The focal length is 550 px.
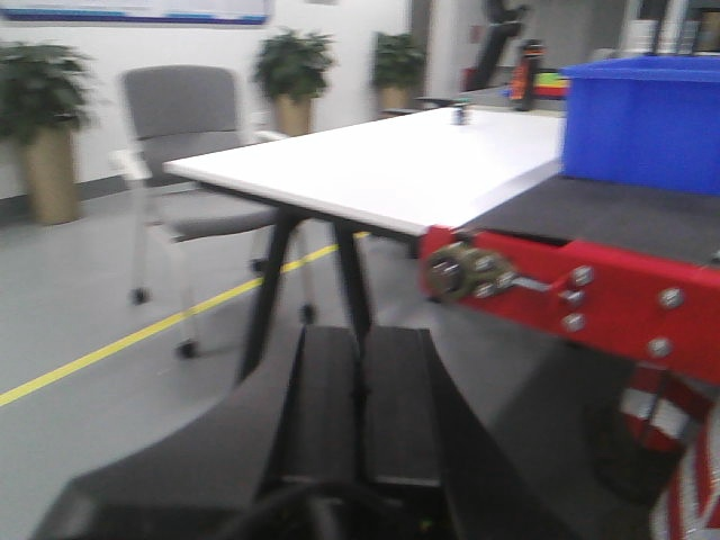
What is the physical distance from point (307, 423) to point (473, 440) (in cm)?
2.6

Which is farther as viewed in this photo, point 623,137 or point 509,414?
point 509,414

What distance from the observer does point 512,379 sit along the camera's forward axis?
1.685m

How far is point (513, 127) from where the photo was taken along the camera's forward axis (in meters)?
1.447

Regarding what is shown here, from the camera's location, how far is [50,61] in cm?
281.5

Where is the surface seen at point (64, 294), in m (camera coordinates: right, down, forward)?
(-1.201, 0.206, 2.388)

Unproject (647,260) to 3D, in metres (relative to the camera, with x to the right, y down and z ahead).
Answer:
(0.313, 0.015, 0.584)

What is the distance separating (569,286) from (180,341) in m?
1.575

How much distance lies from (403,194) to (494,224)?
8.37 inches

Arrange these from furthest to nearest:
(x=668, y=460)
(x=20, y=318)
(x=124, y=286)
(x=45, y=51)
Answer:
(x=45, y=51) → (x=124, y=286) → (x=20, y=318) → (x=668, y=460)

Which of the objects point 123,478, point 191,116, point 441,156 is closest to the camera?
point 123,478

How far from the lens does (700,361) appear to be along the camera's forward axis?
0.564 m

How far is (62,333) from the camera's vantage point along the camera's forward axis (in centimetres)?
205.6

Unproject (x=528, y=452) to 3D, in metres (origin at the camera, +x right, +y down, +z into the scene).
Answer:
(0.453, 0.517, 1.400)

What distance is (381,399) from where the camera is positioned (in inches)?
3.65

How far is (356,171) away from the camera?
1.085m

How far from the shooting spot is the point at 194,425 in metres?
0.083

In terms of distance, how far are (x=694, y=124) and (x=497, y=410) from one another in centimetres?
98.6

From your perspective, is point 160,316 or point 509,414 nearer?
point 509,414

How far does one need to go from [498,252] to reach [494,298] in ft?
0.183

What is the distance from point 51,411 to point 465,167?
1.365m

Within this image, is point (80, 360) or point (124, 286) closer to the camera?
point (80, 360)

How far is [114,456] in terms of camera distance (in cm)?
144.5
